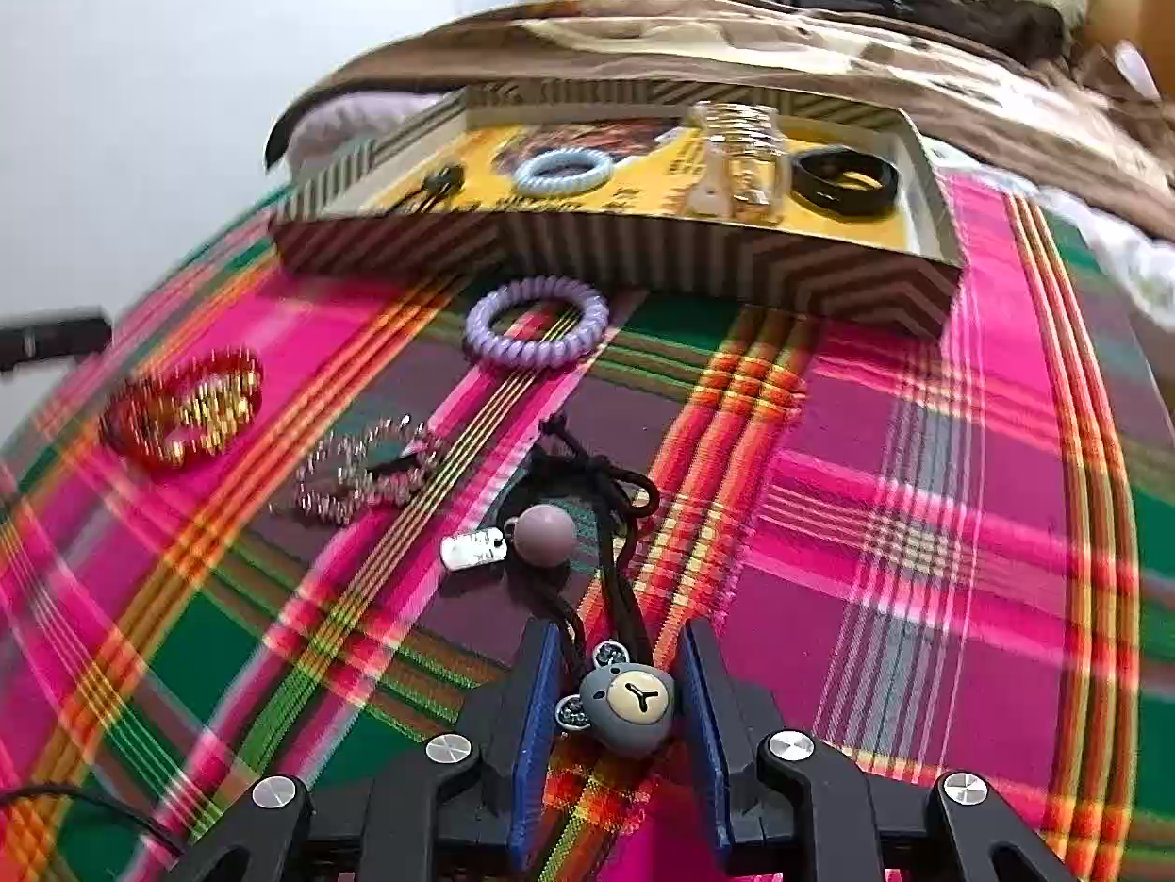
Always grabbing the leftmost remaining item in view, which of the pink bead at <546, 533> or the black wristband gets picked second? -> the black wristband
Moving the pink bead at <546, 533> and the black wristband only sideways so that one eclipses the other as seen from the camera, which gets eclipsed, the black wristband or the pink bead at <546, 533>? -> the black wristband
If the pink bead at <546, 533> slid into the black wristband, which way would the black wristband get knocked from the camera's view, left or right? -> right
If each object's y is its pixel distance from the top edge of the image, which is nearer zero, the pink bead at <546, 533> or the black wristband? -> the black wristband
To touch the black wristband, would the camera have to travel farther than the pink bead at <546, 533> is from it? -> yes
